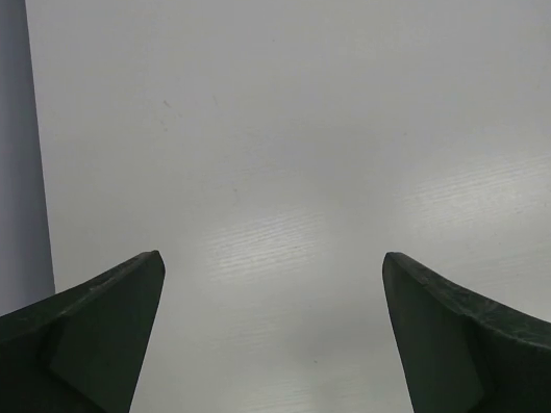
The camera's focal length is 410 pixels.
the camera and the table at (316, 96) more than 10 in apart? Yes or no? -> Yes
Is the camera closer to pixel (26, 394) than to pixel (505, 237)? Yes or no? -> Yes
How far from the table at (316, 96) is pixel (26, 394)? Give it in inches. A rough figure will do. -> Roughly 16 in
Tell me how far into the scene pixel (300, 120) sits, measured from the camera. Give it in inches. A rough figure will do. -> Roughly 17 in
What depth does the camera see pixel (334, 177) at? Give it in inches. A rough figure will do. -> Roughly 17 in
